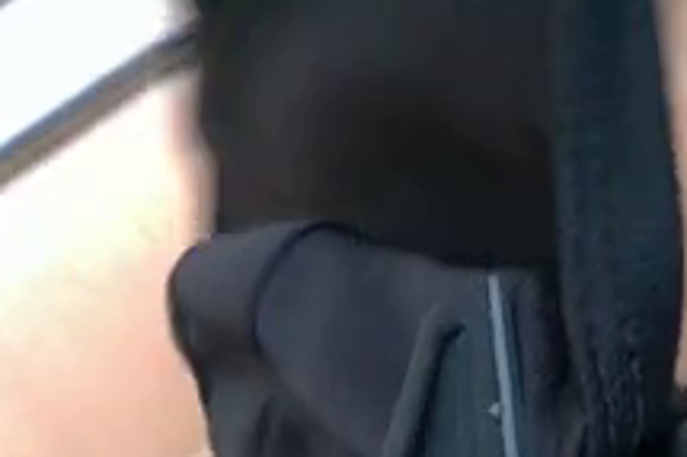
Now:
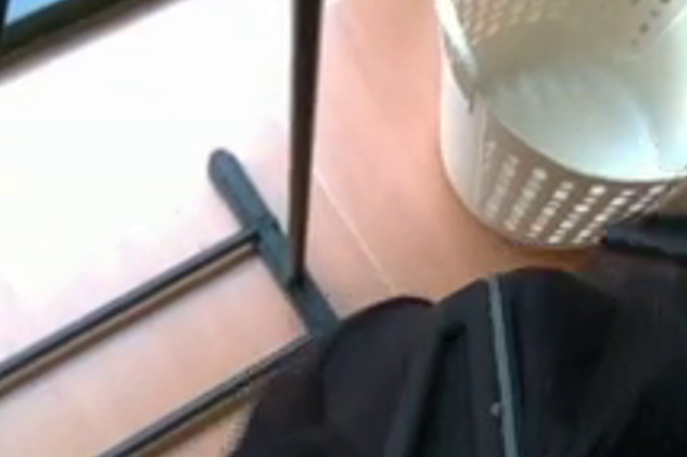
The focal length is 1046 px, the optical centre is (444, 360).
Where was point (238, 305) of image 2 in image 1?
out of view
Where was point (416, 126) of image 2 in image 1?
out of view
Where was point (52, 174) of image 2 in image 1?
out of view
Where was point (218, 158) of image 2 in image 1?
out of view
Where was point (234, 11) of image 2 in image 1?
out of view
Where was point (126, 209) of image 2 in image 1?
out of view
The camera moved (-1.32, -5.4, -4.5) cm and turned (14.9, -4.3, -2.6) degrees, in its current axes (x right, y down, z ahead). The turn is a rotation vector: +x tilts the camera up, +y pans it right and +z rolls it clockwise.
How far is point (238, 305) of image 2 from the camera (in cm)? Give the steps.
Match in image 1: out of view, so can't triangulate
Depth ≈ 135.0 cm
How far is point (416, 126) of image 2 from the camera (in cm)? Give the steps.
Match in image 1: out of view, so can't triangulate
Depth ≈ 146.6 cm
